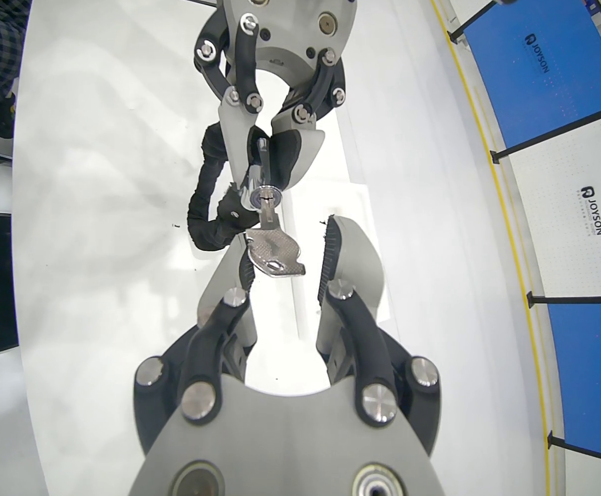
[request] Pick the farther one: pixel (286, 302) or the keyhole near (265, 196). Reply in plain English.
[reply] Between pixel (286, 302) and the keyhole near (265, 196), the object deeper in the scene is pixel (286, 302).
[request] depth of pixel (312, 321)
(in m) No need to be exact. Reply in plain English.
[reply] Pixel (312, 321) appears at a camera distance of 0.44 m.
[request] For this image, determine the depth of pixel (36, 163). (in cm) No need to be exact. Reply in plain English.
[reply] In this image, the depth of pixel (36, 163) is roughly 31 cm.
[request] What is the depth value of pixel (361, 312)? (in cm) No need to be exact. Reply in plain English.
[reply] The depth of pixel (361, 312) is 8 cm.
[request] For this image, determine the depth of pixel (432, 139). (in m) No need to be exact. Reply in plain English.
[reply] From the lens, pixel (432, 139) is about 1.82 m away.
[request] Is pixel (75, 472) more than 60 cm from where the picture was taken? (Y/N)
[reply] N.
